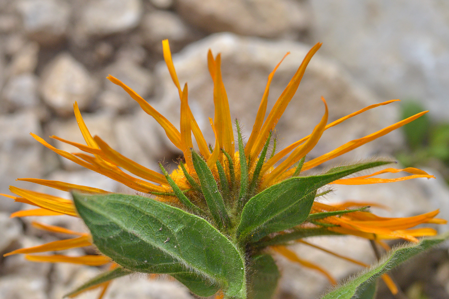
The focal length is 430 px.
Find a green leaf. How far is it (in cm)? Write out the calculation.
Position in the image: (162, 240)
Edges: (74, 203), (244, 275)
Apparent size = sqrt((244 - 74)^2 + (275 - 203)^2) = 185 px
Physical size: about 3.6 cm
Distance = focal length * physical size / apparent size = 430 * 3.6 / 185 = 8.4 cm
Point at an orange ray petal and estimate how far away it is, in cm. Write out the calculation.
Position in the image: (327, 126)
Edges: (267, 161), (399, 99)
Apparent size = sqrt((399 - 267)^2 + (161 - 99)^2) = 146 px
Physical size: about 3.4 cm
Distance = focal length * physical size / apparent size = 430 * 3.4 / 146 = 10.0 cm
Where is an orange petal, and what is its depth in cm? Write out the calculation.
Position in the image: (357, 143)
Edges: (287, 174), (427, 111)
Apparent size = sqrt((427 - 287)^2 + (174 - 111)^2) = 154 px
Physical size: about 3.5 cm
Distance = focal length * physical size / apparent size = 430 * 3.5 / 154 = 9.8 cm
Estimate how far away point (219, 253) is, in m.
0.09
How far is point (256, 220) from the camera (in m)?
0.09
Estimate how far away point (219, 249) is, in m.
0.09
